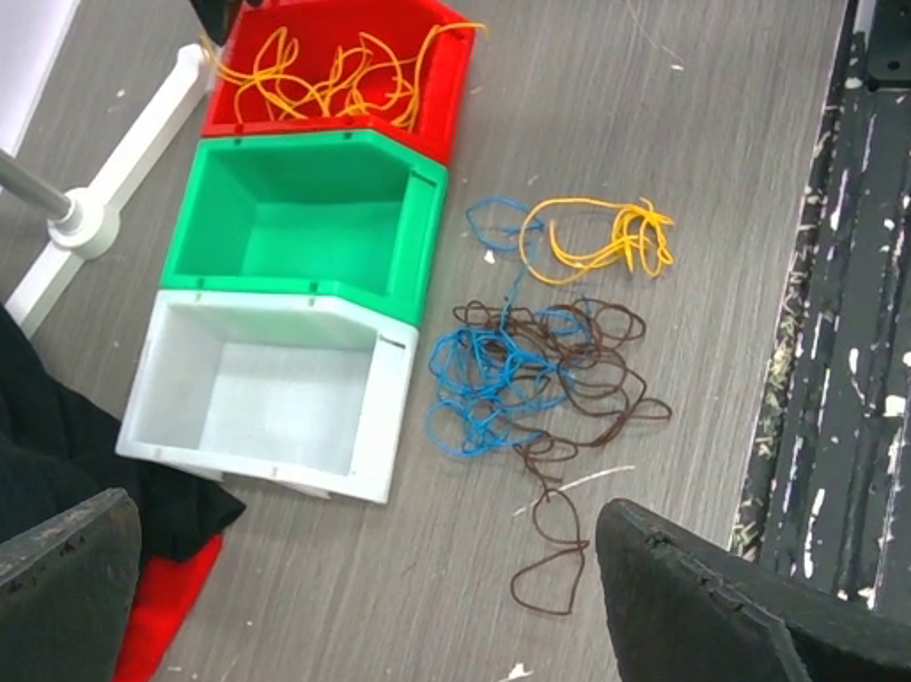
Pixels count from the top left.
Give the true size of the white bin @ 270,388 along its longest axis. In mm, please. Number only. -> 184
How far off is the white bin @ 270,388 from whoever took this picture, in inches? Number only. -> 22.8
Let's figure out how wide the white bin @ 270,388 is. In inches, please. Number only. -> 4.7
